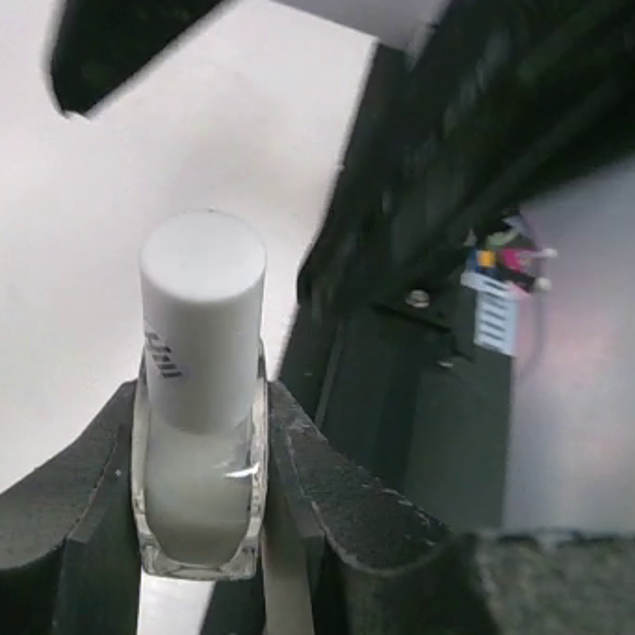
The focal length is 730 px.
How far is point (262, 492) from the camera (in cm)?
11.3
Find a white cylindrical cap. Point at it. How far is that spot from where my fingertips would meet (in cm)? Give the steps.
Where the fingertips would meet: pixel (203, 397), depth ≈ 14.9 cm
White cylindrical cap: pixel (201, 257), depth ≈ 9.2 cm
Ahead = object depth − fingertip depth = 9.2 − 14.9 = -5.7 cm
Right of the fingertips ≈ 0.0 cm
Down from the fingertips ≈ -2.4 cm
Distance = √(ahead² + right² + down²) = √((-5.7)² + 0.0² + (-2.4)²) = 6.2 cm
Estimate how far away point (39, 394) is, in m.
0.464
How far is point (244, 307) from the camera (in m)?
0.092
